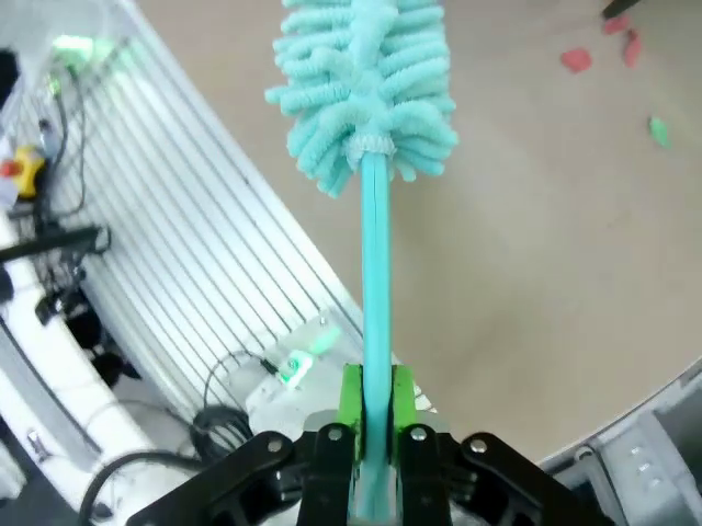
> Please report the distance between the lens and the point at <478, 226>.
That's 367 millimeters.
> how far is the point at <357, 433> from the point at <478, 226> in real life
That's roughly 299 millimeters.
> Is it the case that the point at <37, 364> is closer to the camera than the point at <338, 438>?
No
